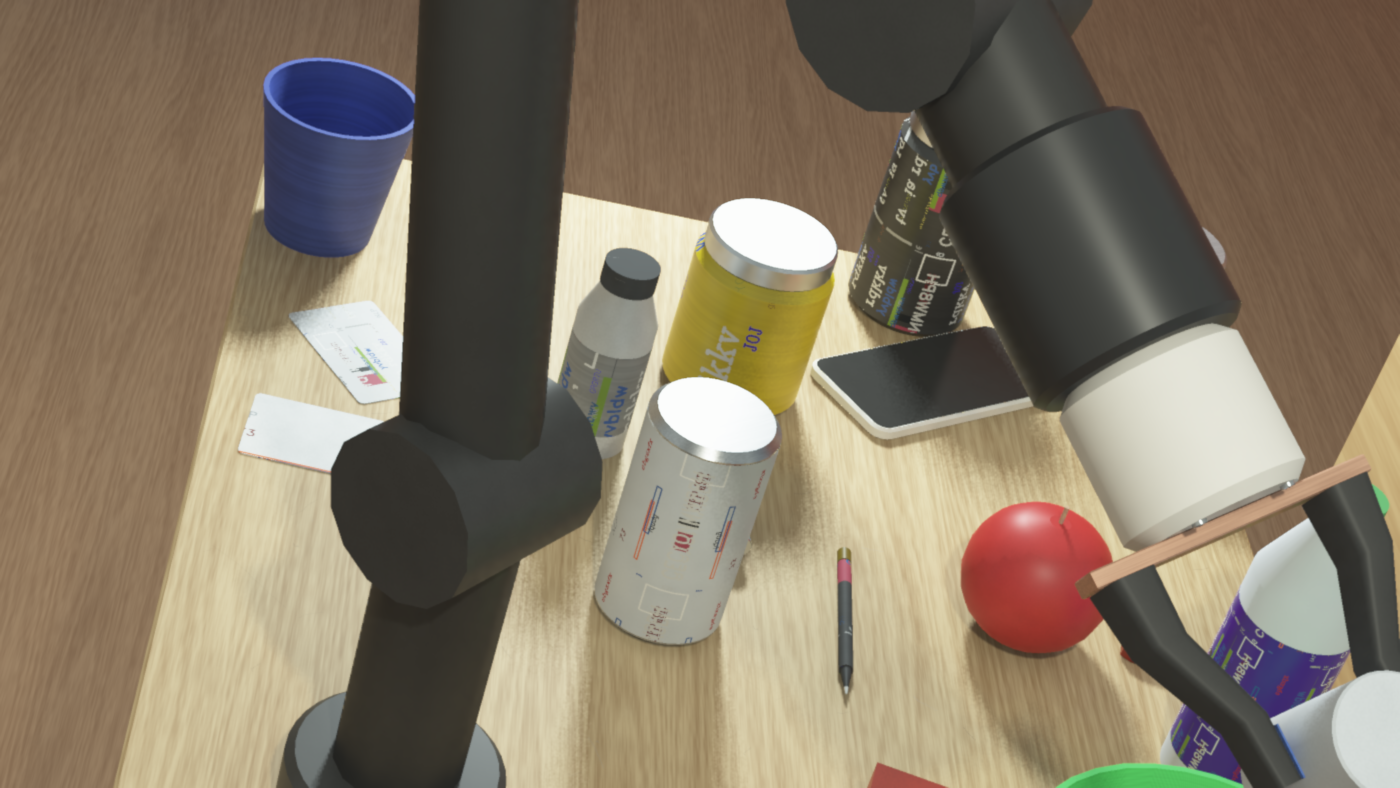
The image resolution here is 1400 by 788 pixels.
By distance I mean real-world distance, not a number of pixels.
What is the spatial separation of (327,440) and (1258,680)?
0.485 metres

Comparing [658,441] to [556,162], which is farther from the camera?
[658,441]

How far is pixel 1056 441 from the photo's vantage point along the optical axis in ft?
4.780

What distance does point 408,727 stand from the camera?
1.005 m

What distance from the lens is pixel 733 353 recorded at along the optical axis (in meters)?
1.359

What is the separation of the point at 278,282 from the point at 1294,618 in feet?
1.941

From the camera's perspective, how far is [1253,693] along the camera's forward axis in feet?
3.860

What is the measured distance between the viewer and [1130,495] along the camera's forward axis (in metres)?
0.764

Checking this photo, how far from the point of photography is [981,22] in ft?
2.551

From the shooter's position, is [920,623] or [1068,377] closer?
[1068,377]

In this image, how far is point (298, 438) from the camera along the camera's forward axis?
4.176ft

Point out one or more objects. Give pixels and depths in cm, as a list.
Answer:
- pen (845, 616): 125.7 cm
- cup (325, 169): 137.3 cm

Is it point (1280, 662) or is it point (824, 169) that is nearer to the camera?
point (1280, 662)

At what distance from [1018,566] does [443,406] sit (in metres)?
0.415

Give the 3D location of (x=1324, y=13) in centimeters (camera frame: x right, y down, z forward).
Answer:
(99.3, -60.5, 390.6)

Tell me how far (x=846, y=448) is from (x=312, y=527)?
1.078 feet

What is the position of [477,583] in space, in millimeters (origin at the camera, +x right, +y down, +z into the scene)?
(-86, 73, 946)

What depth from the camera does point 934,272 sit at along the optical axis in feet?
4.856
